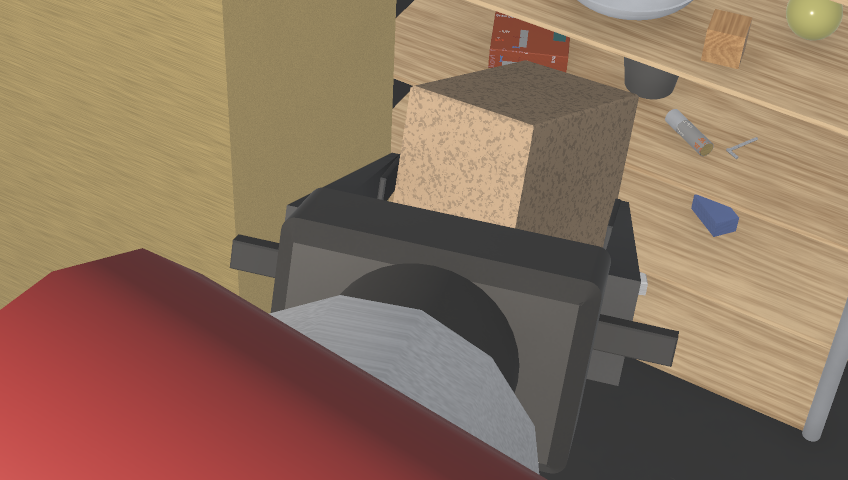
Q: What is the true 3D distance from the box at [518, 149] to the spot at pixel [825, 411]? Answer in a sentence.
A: The distance separating the box at [518, 149] and the spot at pixel [825, 411] is roughly 1270 mm.
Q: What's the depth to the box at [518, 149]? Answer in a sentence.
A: Seen from the camera, the box at [518, 149] lies at a depth of 474 mm.
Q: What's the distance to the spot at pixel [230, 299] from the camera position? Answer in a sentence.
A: From where the picture was taken, the spot at pixel [230, 299] is about 264 mm away.
